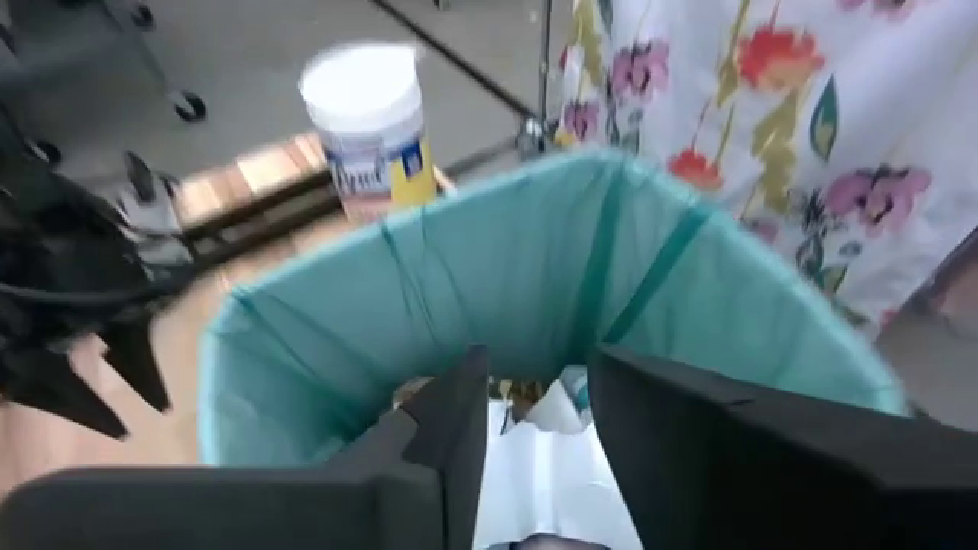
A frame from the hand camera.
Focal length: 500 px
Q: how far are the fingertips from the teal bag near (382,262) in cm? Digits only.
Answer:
14.1
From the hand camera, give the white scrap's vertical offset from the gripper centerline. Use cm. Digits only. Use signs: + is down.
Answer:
12.1
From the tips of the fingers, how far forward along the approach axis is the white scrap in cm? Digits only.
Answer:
9.8
